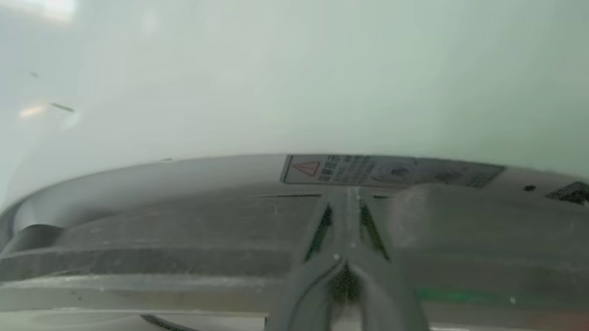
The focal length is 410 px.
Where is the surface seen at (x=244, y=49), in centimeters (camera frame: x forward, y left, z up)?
(10.2, 1.2, 2.8)

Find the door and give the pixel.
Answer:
(144, 265)

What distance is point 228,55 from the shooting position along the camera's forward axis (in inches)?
4.09

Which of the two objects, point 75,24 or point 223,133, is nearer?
point 75,24

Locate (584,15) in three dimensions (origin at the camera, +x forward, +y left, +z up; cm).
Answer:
(8.3, -6.3, 3.3)

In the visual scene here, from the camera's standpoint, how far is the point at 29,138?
141 millimetres

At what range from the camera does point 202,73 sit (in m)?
0.11

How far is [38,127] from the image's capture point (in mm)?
136

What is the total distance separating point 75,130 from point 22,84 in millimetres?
20

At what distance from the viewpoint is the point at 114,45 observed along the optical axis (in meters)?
0.11

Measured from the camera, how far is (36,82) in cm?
12.0

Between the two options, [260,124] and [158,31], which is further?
[260,124]

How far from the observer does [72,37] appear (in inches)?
4.14

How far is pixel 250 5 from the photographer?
9.1cm

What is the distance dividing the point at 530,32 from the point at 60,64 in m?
0.12

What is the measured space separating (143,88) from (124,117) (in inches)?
0.61

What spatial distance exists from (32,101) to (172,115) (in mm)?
40
